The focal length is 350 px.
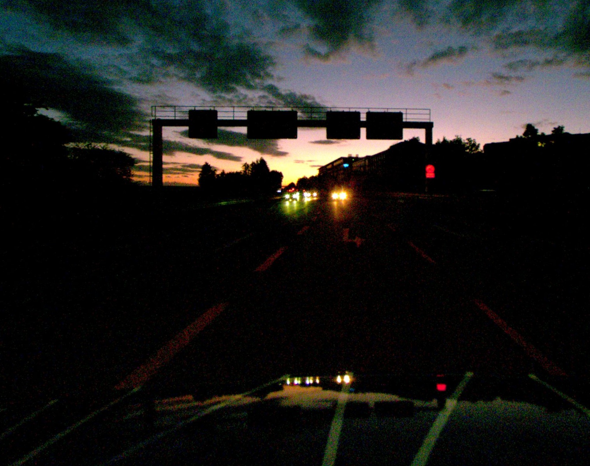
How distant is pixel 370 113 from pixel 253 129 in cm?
944

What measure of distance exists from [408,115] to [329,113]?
6294 mm

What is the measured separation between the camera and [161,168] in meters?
29.1

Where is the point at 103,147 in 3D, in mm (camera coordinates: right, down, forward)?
(-13225, -6028, 26755)

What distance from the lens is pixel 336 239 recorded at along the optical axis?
479 inches

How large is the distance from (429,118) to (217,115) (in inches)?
664

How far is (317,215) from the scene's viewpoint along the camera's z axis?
23.3 metres

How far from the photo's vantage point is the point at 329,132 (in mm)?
27976

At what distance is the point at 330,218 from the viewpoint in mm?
21294

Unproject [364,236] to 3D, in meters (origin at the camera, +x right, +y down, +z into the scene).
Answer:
(2.47, 0.17, 12.40)

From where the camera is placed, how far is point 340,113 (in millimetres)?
26849

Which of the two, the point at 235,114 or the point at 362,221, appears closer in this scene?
the point at 362,221

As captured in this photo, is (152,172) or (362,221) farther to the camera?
(152,172)

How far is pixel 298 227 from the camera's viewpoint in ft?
54.7

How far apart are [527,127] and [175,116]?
5601cm

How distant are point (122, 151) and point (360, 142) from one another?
17.5 m

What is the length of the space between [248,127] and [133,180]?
376 inches

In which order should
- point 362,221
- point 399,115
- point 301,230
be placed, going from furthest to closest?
point 399,115 > point 362,221 > point 301,230

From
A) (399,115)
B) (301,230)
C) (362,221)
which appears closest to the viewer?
(301,230)

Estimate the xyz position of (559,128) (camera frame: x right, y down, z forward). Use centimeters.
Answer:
(3378, -1311, 3990)

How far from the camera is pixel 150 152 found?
2893 cm

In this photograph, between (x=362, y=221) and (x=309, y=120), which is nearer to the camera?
(x=362, y=221)

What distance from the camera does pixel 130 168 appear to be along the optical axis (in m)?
29.0
